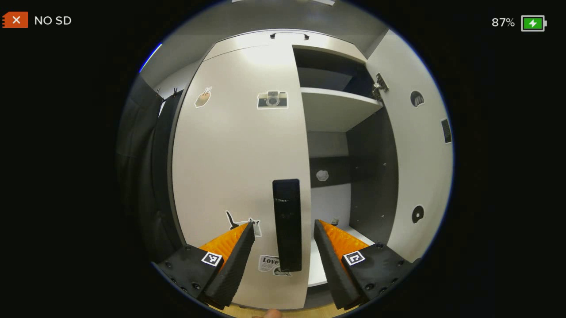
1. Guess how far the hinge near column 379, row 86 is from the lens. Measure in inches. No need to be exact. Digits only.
10
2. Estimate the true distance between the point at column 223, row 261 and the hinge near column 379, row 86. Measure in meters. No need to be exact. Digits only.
0.45
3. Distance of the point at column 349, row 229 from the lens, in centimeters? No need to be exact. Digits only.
49
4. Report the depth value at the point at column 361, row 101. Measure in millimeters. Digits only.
271
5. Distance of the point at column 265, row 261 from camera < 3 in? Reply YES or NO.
NO
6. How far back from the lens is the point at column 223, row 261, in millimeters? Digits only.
68
